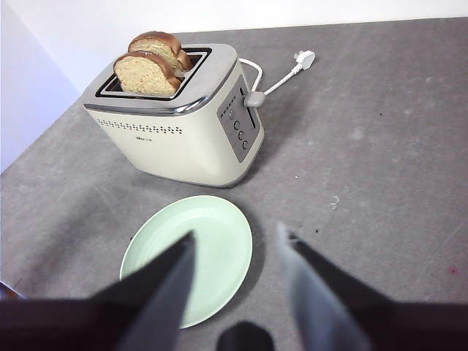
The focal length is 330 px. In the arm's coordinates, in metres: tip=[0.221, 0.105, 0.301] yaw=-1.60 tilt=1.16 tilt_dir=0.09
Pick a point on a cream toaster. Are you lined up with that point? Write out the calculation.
Cream toaster: pixel (180, 123)
Where the gripper would land, going straight down: below the picture
Offset right in the picture ≈ -0.113 m
Offset up in the picture ≈ 0.271 m
Picture right, in the arm's axes = (cos(yaw), sin(yaw)) = (cos(-1.60), sin(-1.60)) = (-0.029, -1.000)
Picture up, in the arm's axes = (-sin(yaw), cos(yaw)) = (1.000, -0.029)
Move = offset right · picture right + offset up · picture up = -0.113 · (-0.029, -1.000) + 0.271 · (1.000, -0.029) = (0.274, 0.105) m
Goal = tip + move = (0.221, 0.105) + (0.274, 0.105) = (0.495, 0.210) m
Distance to move = √(0.274² + 0.105²) = 0.293 m
Lined up (within 0.02 m)? 0.293 ≥ 0.02, so no
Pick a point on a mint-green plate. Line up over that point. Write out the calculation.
Mint-green plate: pixel (218, 252)
Where the gripper would land, going straight down: below the picture
Offset right in the picture ≈ -0.105 m
Offset up in the picture ≈ 0.171 m
Picture right, in the arm's axes = (cos(yaw), sin(yaw)) = (cos(-1.60), sin(-1.60)) = (-0.029, -1.000)
Picture up, in the arm's axes = (-sin(yaw), cos(yaw)) = (1.000, -0.029)
Move = offset right · picture right + offset up · picture up = -0.105 · (-0.029, -1.000) + 0.171 · (1.000, -0.029) = (0.174, 0.100) m
Goal = tip + move = (0.221, 0.105) + (0.174, 0.100) = (0.395, 0.205) m
Distance to move = √(0.174² + 0.100²) = 0.201 m
Lined up to begin with (within 0.02 m)? 0.201 ≥ 0.02, so no
